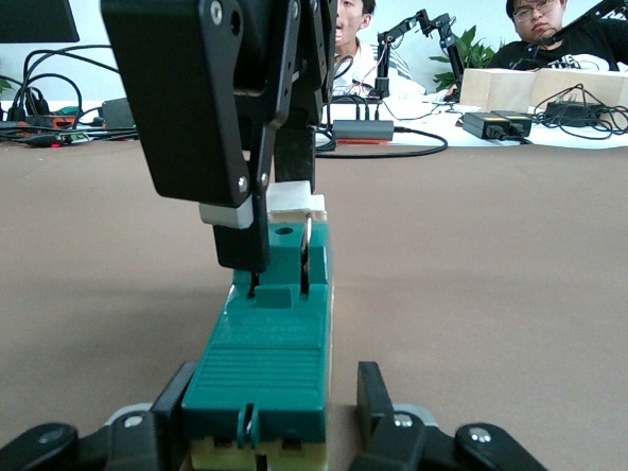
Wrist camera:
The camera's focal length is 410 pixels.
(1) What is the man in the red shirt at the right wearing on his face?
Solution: His shirt is black, not red, and he is wearing glasses.
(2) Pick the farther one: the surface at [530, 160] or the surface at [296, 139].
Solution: That's the surface at [530, 160].
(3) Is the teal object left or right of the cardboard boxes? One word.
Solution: Left
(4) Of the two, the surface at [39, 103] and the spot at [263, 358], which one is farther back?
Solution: The surface at [39, 103] is deeper.
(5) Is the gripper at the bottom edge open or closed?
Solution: It is open.
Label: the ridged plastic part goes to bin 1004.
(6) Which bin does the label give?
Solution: Bin 1004
